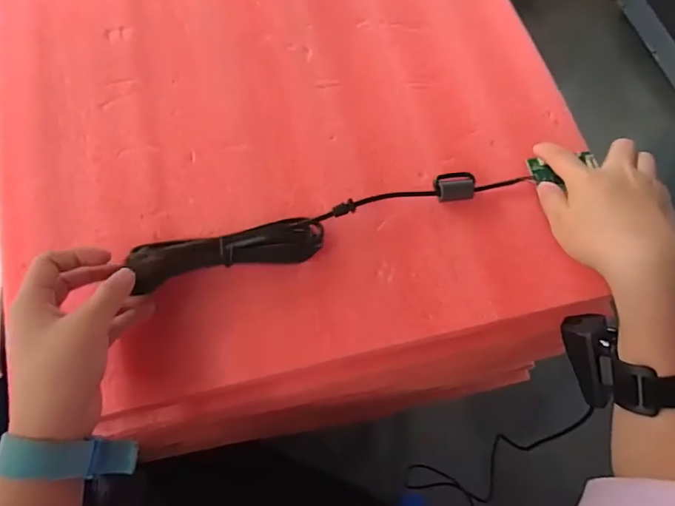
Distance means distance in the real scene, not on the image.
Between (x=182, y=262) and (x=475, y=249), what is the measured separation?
0.23 metres

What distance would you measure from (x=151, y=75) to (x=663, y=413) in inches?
19.01

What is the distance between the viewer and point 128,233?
1.275ft

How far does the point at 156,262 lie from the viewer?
0.36 m

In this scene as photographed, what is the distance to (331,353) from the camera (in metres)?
0.38

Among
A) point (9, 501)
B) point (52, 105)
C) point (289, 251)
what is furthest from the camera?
point (52, 105)

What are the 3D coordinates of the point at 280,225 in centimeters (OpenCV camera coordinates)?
(-4.5, -2.1, 38.6)

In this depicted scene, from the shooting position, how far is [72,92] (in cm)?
42.5

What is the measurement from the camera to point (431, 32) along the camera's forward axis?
0.48 meters

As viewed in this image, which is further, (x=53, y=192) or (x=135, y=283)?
(x=53, y=192)

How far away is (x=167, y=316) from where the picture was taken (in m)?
0.35

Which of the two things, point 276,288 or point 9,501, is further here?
point 276,288

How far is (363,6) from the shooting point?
1.603ft

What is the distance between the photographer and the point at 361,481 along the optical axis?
99.4 centimetres

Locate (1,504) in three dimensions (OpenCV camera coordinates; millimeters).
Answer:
(-180, 135, 263)

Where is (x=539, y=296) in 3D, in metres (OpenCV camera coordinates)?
(0.157, 0.034, 0.380)

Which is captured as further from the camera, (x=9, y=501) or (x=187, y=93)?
(x=187, y=93)

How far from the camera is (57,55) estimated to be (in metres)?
0.44

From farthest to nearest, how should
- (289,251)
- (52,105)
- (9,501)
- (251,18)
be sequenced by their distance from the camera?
(251,18), (52,105), (289,251), (9,501)

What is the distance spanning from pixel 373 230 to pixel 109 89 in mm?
264

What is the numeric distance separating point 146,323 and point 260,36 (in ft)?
0.95

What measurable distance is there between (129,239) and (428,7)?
36.2 cm

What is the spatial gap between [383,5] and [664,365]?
0.40 metres
